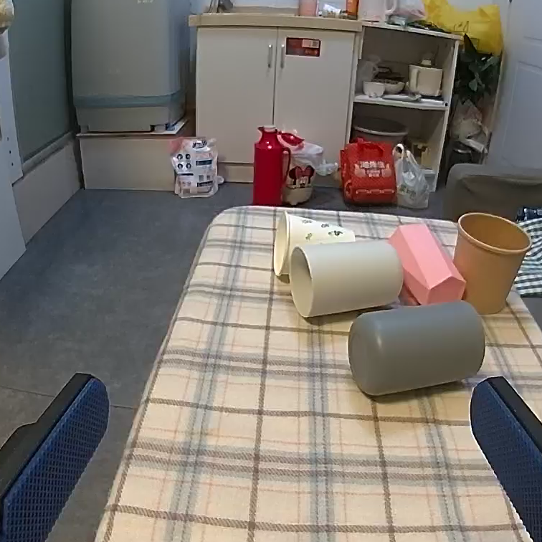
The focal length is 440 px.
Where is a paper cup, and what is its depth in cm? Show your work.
Location: (362, 275)
Edge pixels: (290, 283), (402, 267)
Span in the image = √((402 − 290)² + (283 − 267)²) = 113 px
Actual span ≈ 11.7 cm
Distance = focal length × actual span / span in the image = 440 × 11.7 / 113 = 45.6 cm
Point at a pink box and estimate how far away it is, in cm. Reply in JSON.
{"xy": [434, 278], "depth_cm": 44.3}
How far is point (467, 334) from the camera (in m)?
0.339
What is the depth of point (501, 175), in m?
1.103
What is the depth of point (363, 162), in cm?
190.2
